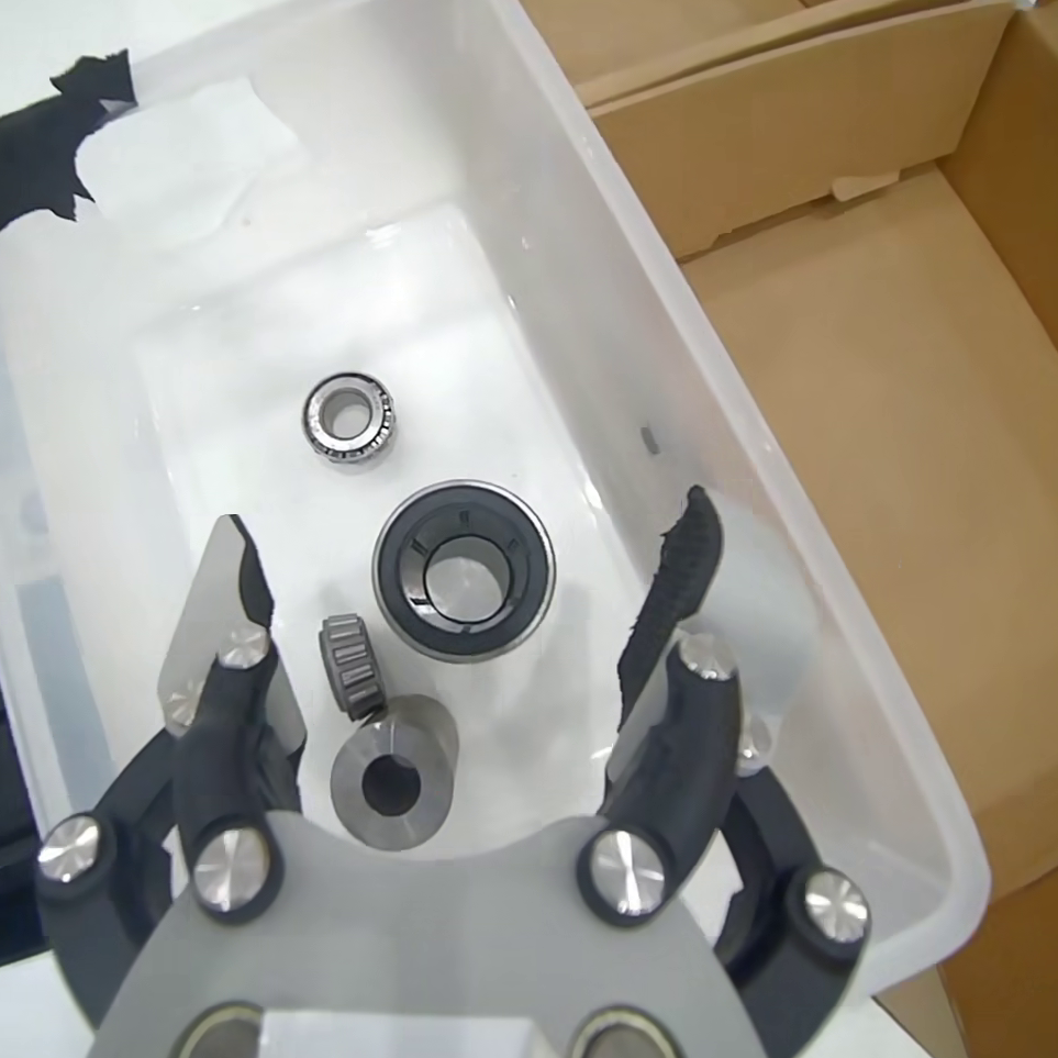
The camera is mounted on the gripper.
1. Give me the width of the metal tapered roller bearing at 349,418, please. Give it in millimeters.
About 37 mm across.
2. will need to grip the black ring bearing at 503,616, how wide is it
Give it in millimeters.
Around 51 mm across.
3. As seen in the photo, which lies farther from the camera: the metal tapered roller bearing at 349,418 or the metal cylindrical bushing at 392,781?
The metal tapered roller bearing is deeper.
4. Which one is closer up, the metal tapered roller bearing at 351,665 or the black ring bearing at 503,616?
I'd say the black ring bearing.
